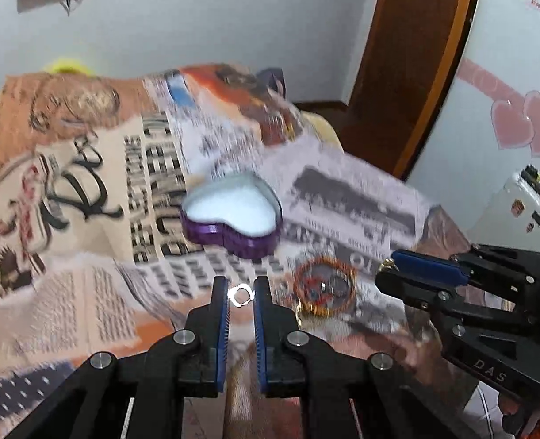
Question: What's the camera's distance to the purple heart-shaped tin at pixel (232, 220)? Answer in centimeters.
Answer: Around 26.2 centimeters.

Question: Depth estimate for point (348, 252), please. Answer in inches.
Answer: Approximately 10.7 inches.

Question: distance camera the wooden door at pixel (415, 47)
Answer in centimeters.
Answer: 141.7 centimeters, roughly.

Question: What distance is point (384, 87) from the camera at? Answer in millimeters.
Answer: The depth is 1781 millimeters.

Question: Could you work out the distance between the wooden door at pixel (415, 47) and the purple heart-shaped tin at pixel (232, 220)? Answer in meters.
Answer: 1.974 meters

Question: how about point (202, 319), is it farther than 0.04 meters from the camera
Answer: yep

